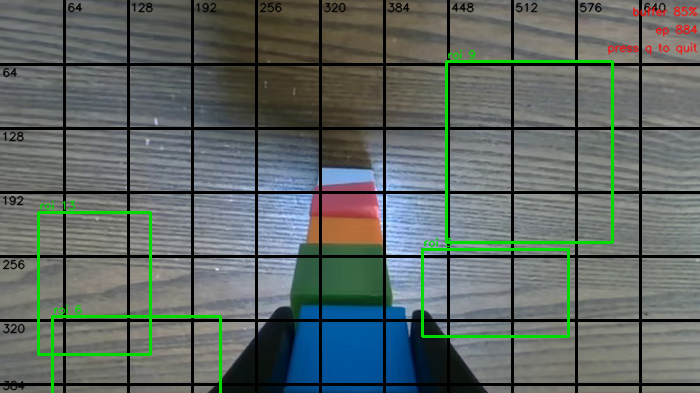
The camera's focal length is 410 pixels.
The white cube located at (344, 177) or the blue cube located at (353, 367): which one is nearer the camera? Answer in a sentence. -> The blue cube is closer.
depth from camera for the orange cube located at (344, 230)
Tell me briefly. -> Around 139 millimeters.
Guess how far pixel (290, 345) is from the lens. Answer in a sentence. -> The depth is 90 millimeters.
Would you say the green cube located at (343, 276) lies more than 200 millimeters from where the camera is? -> no
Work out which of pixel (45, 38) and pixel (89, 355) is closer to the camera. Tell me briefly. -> Looks like pixel (45, 38).
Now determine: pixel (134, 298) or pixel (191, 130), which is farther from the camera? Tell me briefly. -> Pixel (134, 298), by depth.
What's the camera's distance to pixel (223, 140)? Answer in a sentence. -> Its depth is about 191 millimeters.
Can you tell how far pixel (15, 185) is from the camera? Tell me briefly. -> Looks like 196 millimeters.
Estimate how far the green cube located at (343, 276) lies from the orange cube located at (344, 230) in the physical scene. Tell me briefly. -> Just about 35 millimeters.
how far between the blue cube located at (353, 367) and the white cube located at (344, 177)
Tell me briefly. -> Best guess: 114 millimeters.
